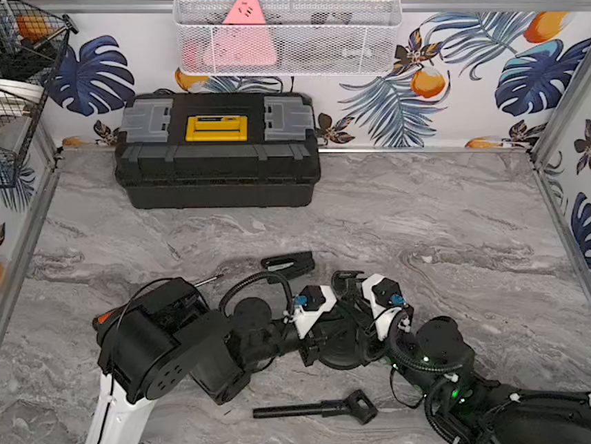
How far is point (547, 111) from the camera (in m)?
1.19
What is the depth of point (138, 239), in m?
1.08
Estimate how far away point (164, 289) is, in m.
0.61
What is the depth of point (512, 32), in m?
1.02
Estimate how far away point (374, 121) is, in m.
1.21
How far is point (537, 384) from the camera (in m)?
0.89
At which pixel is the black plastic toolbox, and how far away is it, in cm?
(175, 150), 99.3 cm
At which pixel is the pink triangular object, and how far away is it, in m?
(243, 35), 0.938 m
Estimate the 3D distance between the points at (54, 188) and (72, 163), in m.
0.08
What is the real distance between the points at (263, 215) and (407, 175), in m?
0.36
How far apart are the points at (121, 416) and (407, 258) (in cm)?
67.0
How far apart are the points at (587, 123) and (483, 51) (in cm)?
28.2
